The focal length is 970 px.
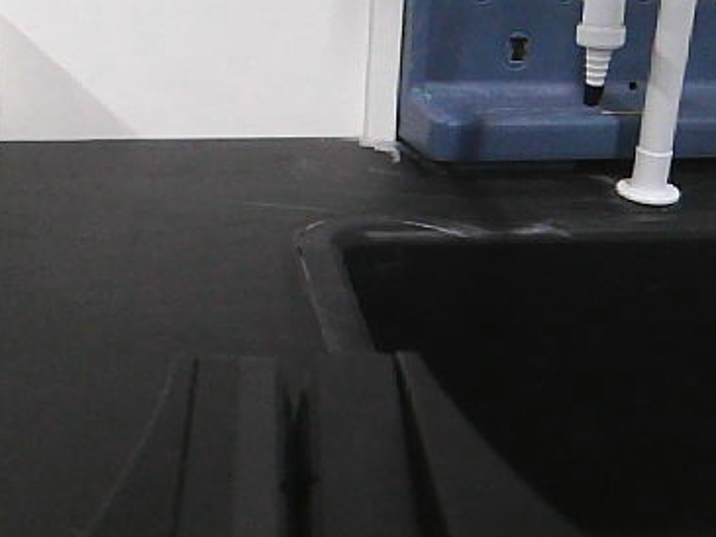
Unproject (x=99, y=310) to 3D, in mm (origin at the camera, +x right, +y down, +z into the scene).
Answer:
(-145, 24, 542)

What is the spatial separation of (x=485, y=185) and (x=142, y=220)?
26.2 cm

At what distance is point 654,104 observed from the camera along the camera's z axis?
2.336 feet

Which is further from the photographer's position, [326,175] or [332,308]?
[326,175]

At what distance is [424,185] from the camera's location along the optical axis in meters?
0.74

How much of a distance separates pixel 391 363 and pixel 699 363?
0.67 m

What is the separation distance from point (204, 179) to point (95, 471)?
353mm

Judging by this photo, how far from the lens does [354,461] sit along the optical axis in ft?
0.32

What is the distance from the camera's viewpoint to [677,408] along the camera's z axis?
29.46 inches

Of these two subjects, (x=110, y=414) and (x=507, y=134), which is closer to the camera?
(x=110, y=414)

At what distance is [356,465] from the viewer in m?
0.10

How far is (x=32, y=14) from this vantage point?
29.82 inches

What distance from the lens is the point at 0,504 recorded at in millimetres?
393

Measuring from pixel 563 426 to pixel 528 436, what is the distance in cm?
2.7

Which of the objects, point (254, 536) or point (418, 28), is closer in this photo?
point (254, 536)

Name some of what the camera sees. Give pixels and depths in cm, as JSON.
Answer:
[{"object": "black sink", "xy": [644, 338], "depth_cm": 71.7}]

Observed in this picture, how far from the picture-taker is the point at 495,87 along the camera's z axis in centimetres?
81.4

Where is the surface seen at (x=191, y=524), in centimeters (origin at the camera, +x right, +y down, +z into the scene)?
(-1.5, 2.2, 8.7)
